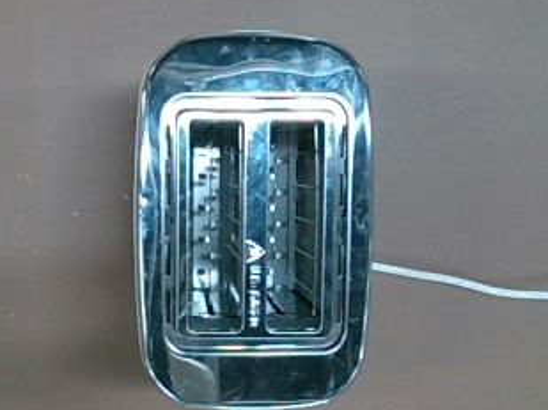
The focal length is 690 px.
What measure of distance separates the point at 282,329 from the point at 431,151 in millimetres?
263

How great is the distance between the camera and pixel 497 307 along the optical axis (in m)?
0.665

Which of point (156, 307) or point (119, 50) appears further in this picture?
point (119, 50)

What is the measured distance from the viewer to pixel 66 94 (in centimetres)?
59.8

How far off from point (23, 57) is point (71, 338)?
0.257 m

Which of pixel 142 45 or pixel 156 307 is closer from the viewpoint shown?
pixel 156 307

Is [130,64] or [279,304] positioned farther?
[130,64]

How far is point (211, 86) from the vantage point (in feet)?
1.431

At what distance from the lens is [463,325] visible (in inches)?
26.05

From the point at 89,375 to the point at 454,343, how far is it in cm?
34.1

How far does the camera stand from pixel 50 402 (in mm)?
611

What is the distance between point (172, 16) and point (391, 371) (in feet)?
1.253

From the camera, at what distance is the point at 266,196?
451 millimetres

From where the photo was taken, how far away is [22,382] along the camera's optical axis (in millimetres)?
606

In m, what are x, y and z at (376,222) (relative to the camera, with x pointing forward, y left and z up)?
(0.644, -0.092, -0.017)

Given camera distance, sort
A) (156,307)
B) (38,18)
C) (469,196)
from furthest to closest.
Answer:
(469,196) > (38,18) > (156,307)

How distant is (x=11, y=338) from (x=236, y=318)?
0.830 feet

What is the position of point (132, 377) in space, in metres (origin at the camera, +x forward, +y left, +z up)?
(0.620, 0.131, -0.159)

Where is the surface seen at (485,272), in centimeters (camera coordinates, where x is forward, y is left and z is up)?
(66.1, -19.3, -6.3)

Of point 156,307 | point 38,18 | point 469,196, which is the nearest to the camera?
point 156,307

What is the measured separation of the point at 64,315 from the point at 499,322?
1.323ft

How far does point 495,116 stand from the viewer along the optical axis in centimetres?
65.5

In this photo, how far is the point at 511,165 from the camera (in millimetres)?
659
